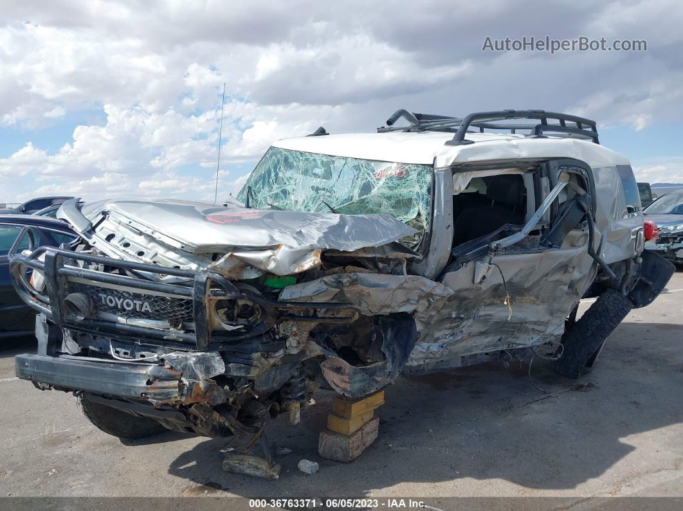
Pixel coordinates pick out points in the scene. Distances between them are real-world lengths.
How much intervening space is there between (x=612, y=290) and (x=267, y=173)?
3407 millimetres

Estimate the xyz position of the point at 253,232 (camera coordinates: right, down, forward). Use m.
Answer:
(-0.48, -0.13, 3.25)

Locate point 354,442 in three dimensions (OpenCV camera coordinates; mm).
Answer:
(87, 1234, 3949)

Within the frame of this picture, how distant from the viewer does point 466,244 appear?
4.29 meters

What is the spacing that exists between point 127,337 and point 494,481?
237 centimetres

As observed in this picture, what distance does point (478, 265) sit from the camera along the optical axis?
13.3ft

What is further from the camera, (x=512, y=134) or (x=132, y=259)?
(x=512, y=134)

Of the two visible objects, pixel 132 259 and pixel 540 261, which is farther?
pixel 540 261

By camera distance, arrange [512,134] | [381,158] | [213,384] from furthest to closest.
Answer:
1. [512,134]
2. [381,158]
3. [213,384]

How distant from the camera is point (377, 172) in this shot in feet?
14.4

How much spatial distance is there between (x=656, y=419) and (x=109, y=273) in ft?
13.7

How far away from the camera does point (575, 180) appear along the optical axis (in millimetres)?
4984

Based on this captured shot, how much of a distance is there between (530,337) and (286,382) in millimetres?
2350

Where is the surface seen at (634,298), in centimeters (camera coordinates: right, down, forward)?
(292, 43, 596)

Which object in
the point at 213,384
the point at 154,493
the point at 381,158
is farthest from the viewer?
the point at 381,158

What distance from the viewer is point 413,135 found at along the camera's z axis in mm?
4941

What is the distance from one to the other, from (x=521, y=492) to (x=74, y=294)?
285cm

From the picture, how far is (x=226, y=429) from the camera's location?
3354mm

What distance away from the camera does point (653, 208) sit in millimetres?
12711

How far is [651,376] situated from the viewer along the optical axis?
224 inches

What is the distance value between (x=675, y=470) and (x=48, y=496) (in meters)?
3.91

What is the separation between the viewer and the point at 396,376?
3.93 meters

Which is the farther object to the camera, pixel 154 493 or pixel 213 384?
pixel 154 493
